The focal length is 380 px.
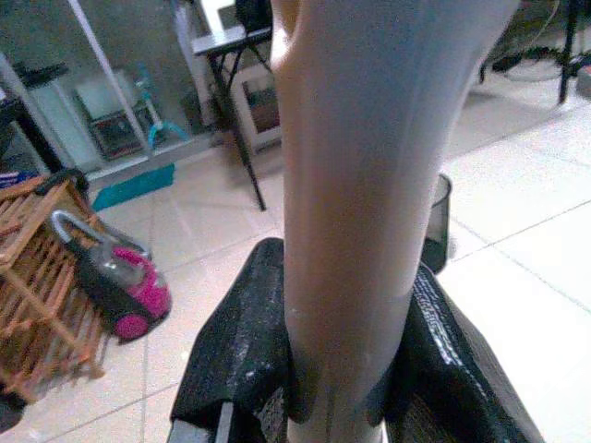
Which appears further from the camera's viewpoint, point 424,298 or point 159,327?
point 159,327

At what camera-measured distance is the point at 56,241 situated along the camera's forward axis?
1155 mm

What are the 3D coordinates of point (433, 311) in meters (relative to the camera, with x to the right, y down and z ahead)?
(0.022, 0.015, 0.063)

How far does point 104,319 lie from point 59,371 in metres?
0.183

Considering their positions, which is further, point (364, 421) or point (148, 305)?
point (148, 305)

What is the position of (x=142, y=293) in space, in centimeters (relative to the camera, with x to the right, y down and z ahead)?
(-44.6, 20.6, 108.0)

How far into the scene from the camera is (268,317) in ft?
0.200

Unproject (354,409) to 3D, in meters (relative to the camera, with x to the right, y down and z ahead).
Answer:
(0.010, 0.032, 0.064)

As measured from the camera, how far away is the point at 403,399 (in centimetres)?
6.2

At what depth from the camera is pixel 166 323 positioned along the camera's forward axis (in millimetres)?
1121

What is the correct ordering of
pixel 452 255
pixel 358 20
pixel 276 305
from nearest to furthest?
1. pixel 358 20
2. pixel 276 305
3. pixel 452 255

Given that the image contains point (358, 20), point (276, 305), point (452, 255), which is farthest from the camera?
point (452, 255)

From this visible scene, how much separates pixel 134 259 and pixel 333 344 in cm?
116.0

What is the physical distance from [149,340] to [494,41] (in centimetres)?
118.5

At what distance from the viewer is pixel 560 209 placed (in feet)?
3.599

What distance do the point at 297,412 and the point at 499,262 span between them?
1.072 m

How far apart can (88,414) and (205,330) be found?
1.096m

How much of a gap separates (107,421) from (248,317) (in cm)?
105.4

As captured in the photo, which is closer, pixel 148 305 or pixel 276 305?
pixel 276 305

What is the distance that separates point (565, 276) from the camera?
35.95 inches

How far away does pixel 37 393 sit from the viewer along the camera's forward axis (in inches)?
40.37

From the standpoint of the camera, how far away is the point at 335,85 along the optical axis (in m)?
0.046

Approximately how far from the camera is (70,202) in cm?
129.6
